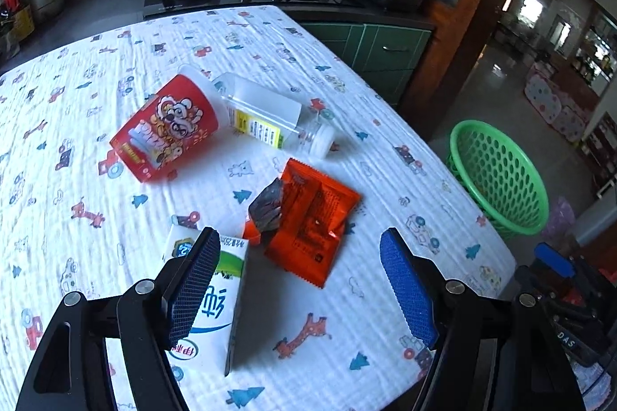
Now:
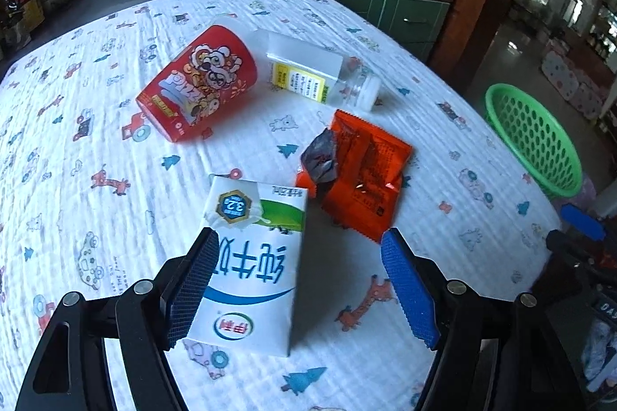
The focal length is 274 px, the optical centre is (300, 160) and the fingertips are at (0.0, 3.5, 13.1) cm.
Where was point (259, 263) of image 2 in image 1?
[204, 301]
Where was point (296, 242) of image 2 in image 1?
[235, 286]
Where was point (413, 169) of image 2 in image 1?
[359, 216]
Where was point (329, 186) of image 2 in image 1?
[272, 235]
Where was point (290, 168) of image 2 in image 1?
[242, 214]
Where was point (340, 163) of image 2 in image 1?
[284, 214]
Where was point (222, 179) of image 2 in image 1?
[179, 225]
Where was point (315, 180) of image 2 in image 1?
[262, 228]
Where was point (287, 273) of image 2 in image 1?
[226, 311]
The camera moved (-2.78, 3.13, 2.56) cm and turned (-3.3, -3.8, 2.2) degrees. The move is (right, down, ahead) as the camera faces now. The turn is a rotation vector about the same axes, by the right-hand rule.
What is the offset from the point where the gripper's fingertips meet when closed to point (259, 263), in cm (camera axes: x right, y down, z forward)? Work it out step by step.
Same point in image 1: (204, 301)
Lens distortion: too large to triangulate
Depth by eye ≈ 14.4 cm
Right of the camera ≈ -2.3 cm
Down from the camera ≈ 5.7 cm
Offset = (right, down, depth) − fingertips = (-2.3, 5.7, 14.4) − (0.0, 3.5, 13.1) = (-2.3, 2.2, 1.3) cm
Between the fingers? no
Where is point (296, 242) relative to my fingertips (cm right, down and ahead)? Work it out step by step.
Same point in image 1: (235, 286)
Lens distortion: too large to triangulate
Depth by eye ≈ 15.4 cm
Right of the camera ≈ -0.2 cm
Down from the camera ≈ 4.8 cm
Offset = (right, down, depth) − fingertips = (-0.2, 4.8, 15.4) − (0.0, 3.5, 13.1) = (-0.2, 1.3, 2.3) cm
Between the fingers? no
